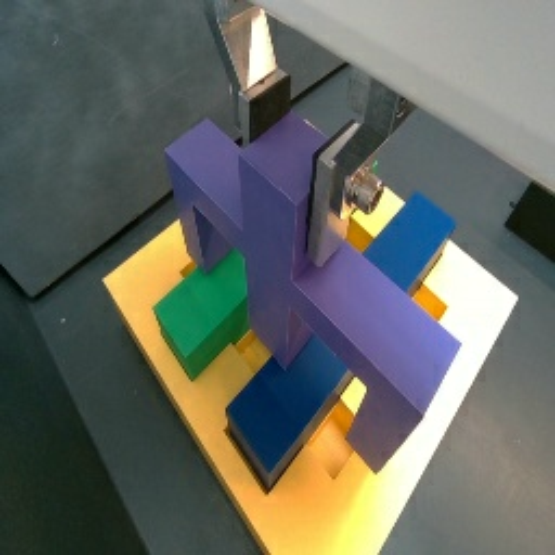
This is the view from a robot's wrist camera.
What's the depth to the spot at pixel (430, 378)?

about 12.7 centimeters

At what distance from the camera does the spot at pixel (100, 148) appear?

about 33.1 centimeters

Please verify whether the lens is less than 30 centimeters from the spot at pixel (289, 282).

yes

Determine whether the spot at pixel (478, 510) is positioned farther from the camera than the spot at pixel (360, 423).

yes

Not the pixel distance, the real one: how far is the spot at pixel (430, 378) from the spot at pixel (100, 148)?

about 33.0 centimeters

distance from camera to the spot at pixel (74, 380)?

about 28.1 centimeters

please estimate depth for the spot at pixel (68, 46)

about 31.2 centimeters

